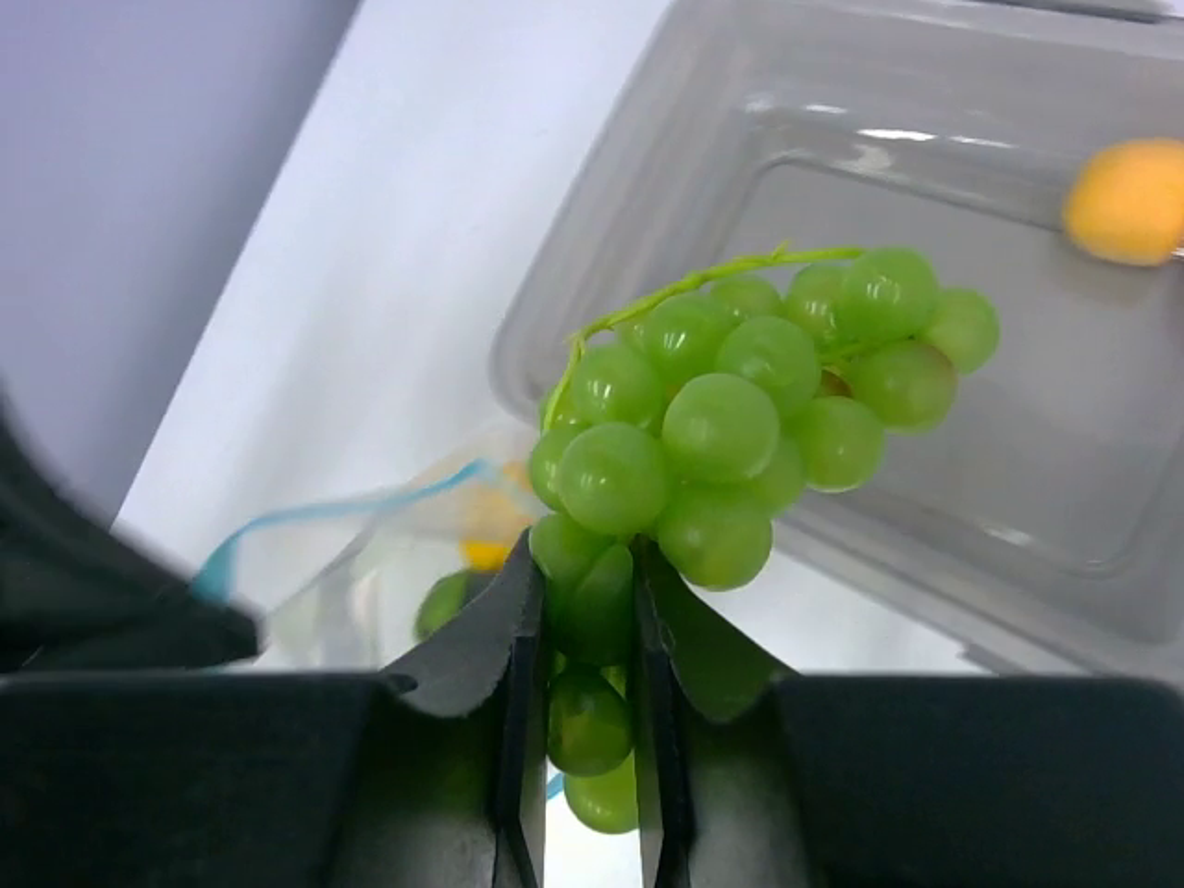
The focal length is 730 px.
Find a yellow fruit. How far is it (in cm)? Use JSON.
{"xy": [1123, 204], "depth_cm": 36.5}
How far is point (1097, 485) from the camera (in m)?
0.387
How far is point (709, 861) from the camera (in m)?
0.058
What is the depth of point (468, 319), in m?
0.567
